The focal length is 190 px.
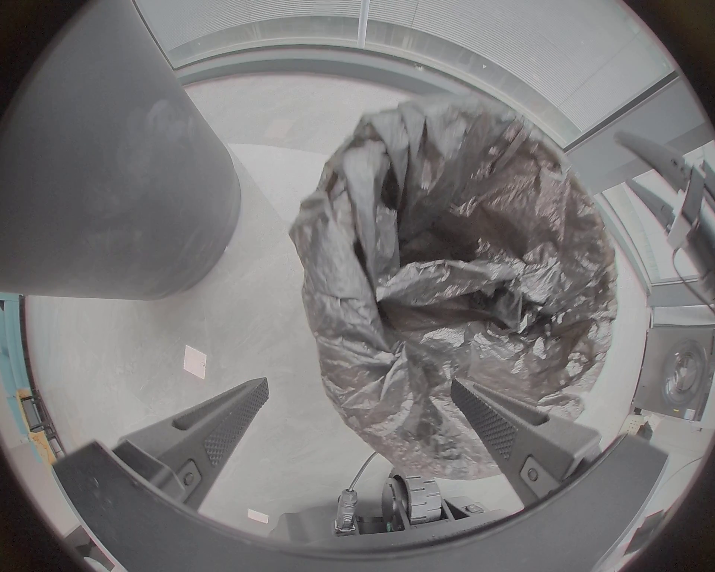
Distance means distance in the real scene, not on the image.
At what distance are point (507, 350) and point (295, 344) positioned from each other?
0.921 ft

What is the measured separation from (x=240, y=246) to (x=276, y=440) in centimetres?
34.7

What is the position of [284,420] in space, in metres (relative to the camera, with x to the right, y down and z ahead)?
(-0.125, 0.228, 0.280)

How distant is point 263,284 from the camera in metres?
0.29

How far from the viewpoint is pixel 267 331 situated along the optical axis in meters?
0.29

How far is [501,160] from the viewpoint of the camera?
103mm

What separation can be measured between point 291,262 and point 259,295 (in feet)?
0.24

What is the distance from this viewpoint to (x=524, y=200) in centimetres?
11.7

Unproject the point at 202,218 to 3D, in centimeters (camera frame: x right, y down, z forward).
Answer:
(-20.6, -9.2, 20.6)

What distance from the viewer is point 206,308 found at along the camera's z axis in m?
0.28

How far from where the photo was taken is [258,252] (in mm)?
290

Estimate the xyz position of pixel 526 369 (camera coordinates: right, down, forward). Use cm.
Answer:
(15.8, 7.7, 13.6)

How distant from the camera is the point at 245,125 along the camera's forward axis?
0.973 ft

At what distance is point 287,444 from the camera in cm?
27.7

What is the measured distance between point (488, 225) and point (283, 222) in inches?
11.19

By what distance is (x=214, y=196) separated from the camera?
217 mm

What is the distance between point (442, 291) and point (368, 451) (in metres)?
0.33

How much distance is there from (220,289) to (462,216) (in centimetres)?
35.7
